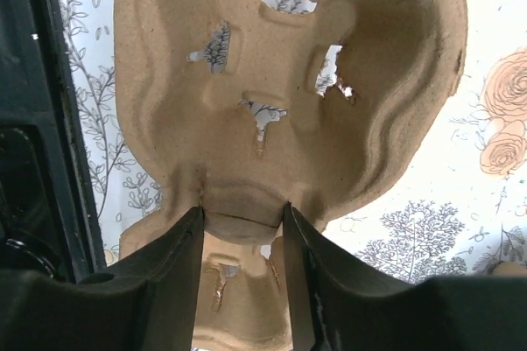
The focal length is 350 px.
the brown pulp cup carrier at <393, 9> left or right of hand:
right
